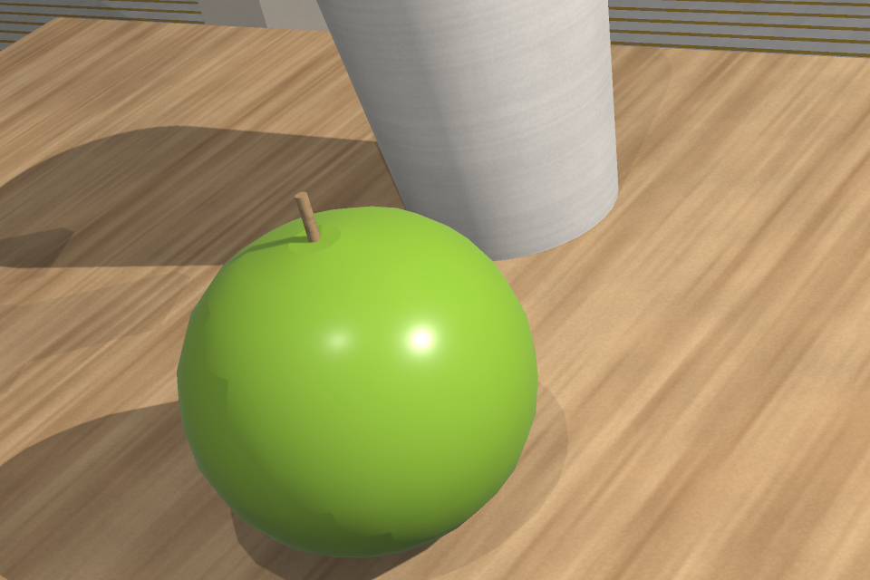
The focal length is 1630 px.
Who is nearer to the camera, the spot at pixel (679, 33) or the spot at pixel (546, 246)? The spot at pixel (546, 246).
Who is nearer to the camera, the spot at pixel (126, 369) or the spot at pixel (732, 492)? The spot at pixel (732, 492).
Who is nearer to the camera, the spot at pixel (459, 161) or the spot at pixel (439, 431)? The spot at pixel (439, 431).
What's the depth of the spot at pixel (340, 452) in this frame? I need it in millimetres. 306 mm.
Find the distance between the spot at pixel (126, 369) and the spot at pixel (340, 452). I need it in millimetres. 147 mm.
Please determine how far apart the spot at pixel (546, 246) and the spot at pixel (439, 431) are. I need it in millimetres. 138 mm.
